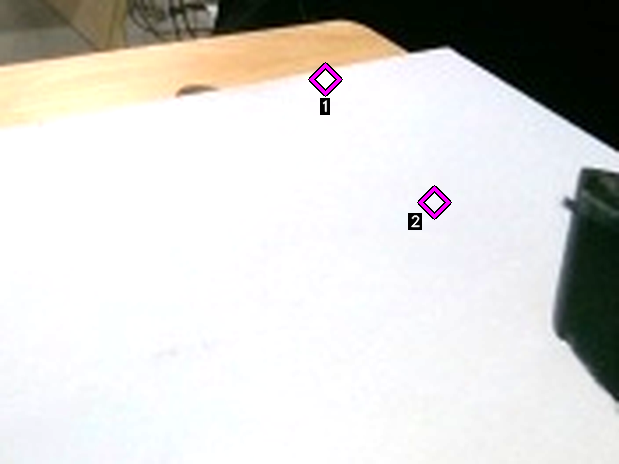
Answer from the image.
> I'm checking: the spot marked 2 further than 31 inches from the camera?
no
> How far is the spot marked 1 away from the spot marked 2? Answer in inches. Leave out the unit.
5.6
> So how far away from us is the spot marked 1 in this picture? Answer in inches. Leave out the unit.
22.5
